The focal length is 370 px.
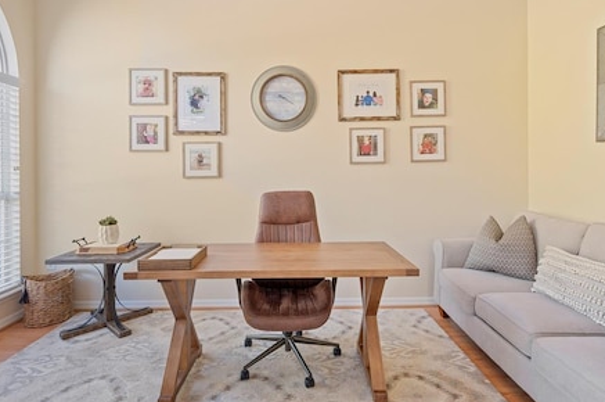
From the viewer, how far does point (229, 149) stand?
3443mm

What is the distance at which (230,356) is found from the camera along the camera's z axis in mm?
2595

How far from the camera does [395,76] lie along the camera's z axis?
3389mm

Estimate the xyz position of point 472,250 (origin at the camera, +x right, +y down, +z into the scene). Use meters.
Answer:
(1.36, 0.38, 3.00)

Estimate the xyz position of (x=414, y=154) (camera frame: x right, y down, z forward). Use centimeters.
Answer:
(105, -44, 346)

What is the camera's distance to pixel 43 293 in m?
3.11

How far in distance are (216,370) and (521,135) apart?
3.26m

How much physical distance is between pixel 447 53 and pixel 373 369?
281cm

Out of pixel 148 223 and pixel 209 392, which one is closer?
pixel 209 392

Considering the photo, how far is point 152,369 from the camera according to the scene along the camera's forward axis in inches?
96.1

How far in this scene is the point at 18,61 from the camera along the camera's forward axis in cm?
315

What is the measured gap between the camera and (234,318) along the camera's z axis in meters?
3.25

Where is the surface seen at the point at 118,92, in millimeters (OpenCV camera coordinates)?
(-1698, -1011, 3395)

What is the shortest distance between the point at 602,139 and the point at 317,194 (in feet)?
7.20

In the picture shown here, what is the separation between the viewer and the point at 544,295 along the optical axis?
234cm

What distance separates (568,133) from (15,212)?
15.2ft

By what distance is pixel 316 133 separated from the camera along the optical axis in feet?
11.3

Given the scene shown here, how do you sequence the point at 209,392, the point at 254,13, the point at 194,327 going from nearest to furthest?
1. the point at 209,392
2. the point at 194,327
3. the point at 254,13

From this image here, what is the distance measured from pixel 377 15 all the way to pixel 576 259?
8.30ft

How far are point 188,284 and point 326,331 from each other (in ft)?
3.90

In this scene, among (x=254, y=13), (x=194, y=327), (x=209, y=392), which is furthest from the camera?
(x=254, y=13)
